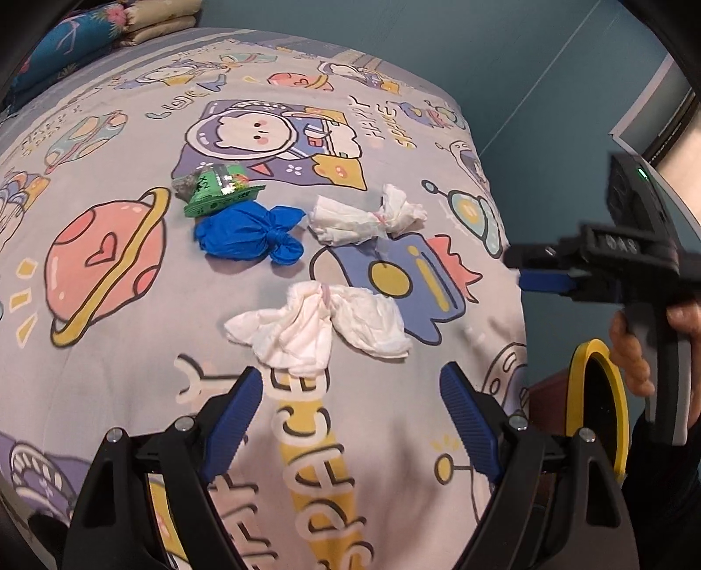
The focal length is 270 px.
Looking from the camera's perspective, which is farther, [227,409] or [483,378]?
[483,378]

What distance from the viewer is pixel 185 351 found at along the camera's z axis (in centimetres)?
16.2

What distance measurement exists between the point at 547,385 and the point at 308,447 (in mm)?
327

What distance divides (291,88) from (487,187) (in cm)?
48.1

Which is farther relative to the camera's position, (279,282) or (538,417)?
(538,417)

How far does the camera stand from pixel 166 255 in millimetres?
190

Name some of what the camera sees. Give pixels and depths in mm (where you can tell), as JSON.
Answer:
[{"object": "yellow-rimmed bin", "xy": [596, 408]}, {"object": "green snack wrapper", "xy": [217, 190], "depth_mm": 198}, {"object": "bed", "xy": [110, 373]}, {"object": "knotted blue plastic bag", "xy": [248, 234], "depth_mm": 197}]

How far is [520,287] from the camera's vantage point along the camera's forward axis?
0.718ft

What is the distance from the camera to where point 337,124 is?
15.33 inches

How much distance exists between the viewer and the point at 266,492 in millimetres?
134

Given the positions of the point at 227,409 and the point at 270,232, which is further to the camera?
the point at 270,232

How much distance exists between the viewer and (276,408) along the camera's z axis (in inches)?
6.64

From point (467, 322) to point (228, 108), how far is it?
47.7cm

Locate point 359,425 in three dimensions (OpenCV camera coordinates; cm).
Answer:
(0.6, 9.3, 18.1)

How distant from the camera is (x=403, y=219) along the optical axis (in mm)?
290

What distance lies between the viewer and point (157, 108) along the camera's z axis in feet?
0.93

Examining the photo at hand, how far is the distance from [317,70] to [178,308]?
0.75 meters

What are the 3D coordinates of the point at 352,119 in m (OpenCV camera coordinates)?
(0.003, -0.331, 0.419)
